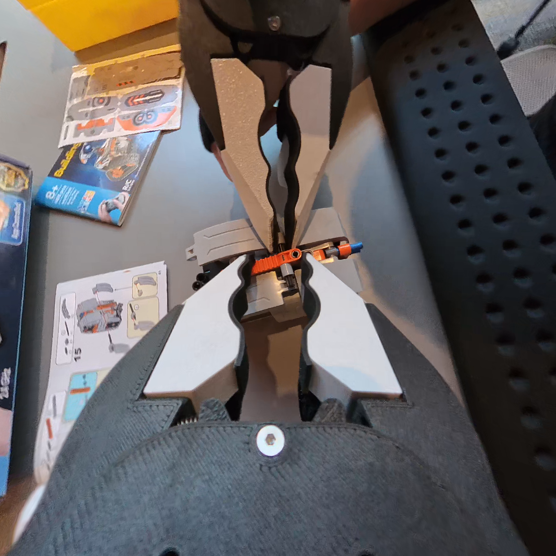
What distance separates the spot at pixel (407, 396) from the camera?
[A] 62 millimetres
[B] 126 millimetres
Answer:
[A] 62 millimetres
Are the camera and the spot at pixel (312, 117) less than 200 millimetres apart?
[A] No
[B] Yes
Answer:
[B] Yes
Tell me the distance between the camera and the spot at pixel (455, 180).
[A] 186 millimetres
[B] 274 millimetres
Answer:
[A] 186 millimetres
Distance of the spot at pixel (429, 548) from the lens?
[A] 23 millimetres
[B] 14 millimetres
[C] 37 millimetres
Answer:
[C] 37 millimetres
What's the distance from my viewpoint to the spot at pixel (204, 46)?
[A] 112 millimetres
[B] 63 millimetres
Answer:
[A] 112 millimetres
